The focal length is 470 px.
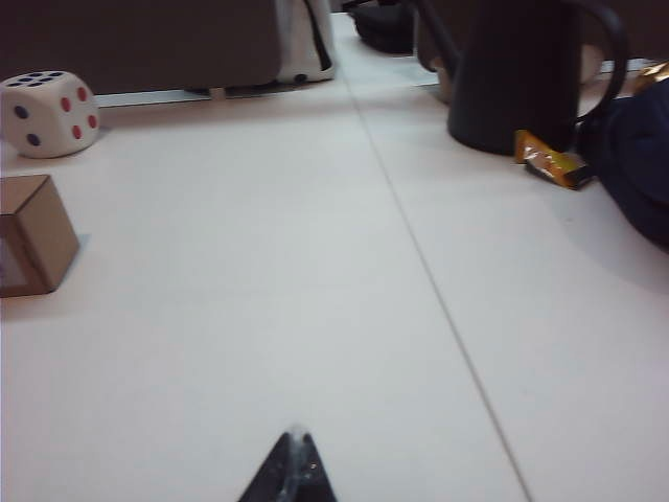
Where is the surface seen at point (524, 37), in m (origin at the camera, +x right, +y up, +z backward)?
(0.179, 0.207, -0.467)

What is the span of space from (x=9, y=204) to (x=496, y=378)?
0.338 metres

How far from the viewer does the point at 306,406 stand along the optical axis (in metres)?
0.262

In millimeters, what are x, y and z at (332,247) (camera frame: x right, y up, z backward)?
(-6, 2, -389)

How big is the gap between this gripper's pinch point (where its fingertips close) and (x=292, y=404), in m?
0.176

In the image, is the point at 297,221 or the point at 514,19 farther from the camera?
the point at 514,19

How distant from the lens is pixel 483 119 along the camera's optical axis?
51.9 centimetres

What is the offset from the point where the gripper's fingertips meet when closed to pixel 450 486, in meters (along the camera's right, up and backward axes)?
(0.060, -0.073, -0.127)

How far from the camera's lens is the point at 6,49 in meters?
0.643

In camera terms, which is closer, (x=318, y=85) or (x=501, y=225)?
(x=501, y=225)

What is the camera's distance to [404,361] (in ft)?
0.939

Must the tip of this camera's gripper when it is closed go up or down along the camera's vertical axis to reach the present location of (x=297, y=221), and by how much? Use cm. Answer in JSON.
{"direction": "up", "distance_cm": 6.3}

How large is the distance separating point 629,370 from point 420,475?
14.1 centimetres

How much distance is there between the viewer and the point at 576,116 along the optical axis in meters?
0.520

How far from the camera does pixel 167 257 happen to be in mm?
387

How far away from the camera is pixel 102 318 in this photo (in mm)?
329

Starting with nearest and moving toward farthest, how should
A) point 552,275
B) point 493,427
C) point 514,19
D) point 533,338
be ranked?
point 493,427, point 533,338, point 552,275, point 514,19

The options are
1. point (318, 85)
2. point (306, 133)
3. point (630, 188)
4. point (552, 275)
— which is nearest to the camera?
point (552, 275)

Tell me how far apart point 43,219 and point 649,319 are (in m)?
0.425

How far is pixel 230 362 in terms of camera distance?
29.1 cm

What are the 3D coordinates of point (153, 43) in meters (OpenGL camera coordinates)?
(-0.259, 0.285, -0.661)

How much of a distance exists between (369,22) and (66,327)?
32.99 inches

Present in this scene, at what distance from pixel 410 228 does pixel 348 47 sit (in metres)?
0.701

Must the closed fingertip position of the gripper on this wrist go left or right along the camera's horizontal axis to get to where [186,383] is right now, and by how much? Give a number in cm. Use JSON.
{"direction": "left", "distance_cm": 8.1}

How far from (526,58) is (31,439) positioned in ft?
1.655

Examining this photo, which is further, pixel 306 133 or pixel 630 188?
pixel 306 133

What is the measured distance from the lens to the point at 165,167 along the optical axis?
1.744 ft
